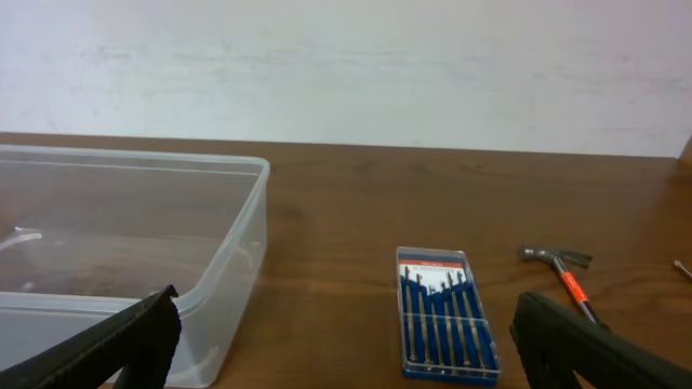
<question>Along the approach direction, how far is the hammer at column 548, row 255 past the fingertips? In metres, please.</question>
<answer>approx. 0.232 metres</answer>
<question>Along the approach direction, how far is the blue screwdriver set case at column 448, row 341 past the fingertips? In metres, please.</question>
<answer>approx. 0.126 metres</answer>
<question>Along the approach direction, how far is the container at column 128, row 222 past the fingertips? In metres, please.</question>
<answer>approx. 0.251 metres</answer>
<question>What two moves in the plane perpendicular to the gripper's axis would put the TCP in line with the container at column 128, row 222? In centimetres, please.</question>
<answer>left 23.0 centimetres / down 11.1 centimetres</answer>
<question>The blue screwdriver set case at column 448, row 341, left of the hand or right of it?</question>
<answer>right</answer>
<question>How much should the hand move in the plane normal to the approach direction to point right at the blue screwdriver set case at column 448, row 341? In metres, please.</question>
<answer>right 0.081 metres / down 0.145 metres</answer>
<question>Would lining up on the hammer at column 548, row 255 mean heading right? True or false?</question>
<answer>true</answer>
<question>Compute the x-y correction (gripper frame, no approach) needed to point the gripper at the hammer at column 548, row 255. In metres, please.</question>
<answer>right 0.212 metres / down 0.138 metres</answer>
